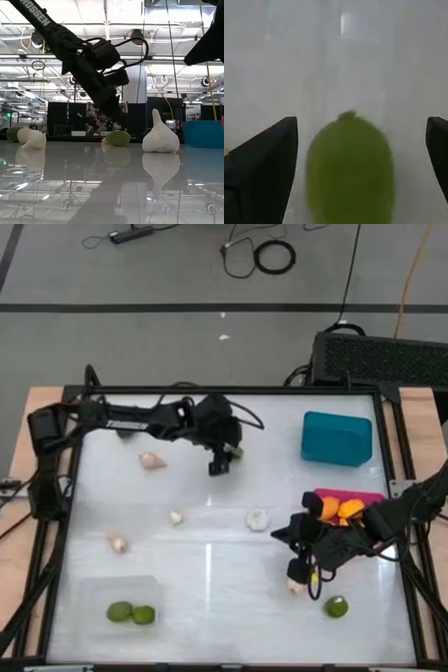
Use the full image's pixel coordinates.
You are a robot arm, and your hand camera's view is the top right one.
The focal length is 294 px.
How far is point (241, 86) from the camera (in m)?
0.166
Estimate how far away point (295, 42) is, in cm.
17.3
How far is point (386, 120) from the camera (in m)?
0.154
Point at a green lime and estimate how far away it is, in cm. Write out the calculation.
Location: (350, 181)
Endpoints: (307, 177), (394, 177)
Span in the image = 394 - 307 = 87 px
True span: about 4.3 cm
Distance = focal length * true span / span in the image = 294 * 4.3 / 87 = 14.5 cm
